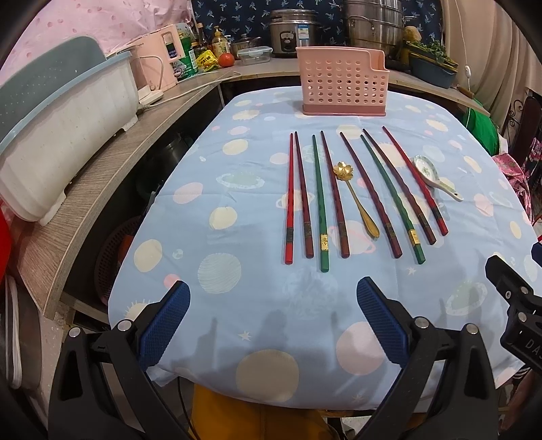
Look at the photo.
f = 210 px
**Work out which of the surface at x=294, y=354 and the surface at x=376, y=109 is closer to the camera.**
The surface at x=294, y=354.

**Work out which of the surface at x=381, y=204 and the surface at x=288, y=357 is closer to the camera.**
The surface at x=288, y=357.

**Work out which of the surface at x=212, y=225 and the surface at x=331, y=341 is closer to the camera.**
The surface at x=331, y=341.

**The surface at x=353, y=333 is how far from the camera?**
14.7 centimeters.

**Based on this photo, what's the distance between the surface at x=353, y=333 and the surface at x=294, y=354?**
5.2 centimeters.

